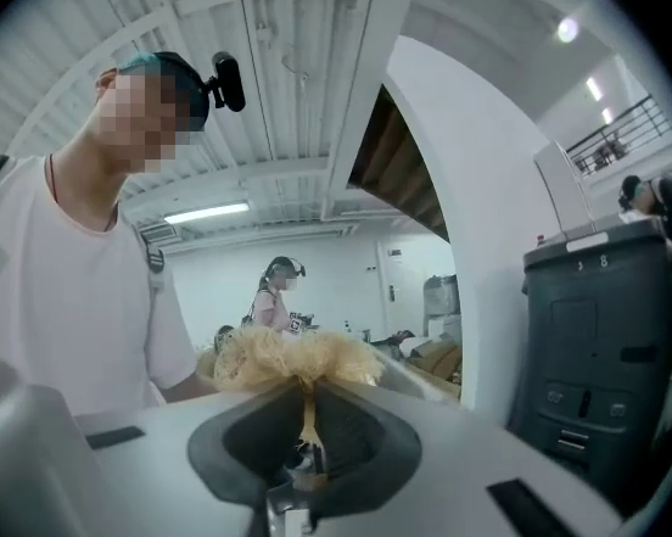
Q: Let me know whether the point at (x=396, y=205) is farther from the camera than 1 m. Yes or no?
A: Yes
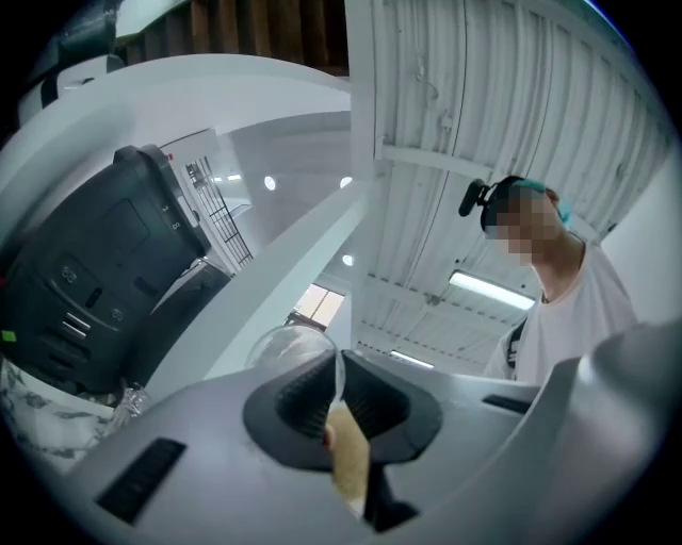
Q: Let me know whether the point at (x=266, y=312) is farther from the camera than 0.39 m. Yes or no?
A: Yes
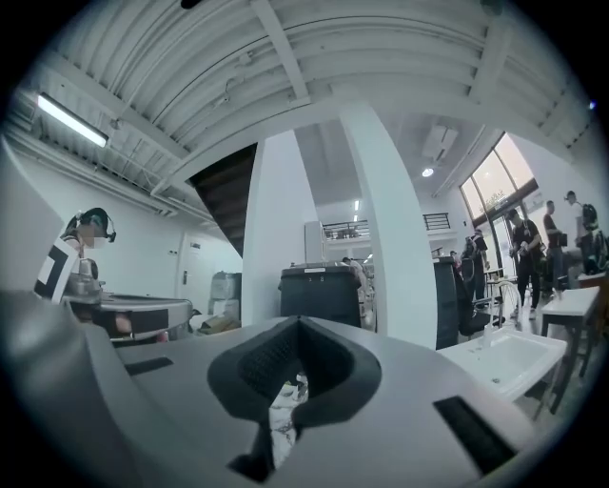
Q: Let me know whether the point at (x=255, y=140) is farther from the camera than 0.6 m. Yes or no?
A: Yes
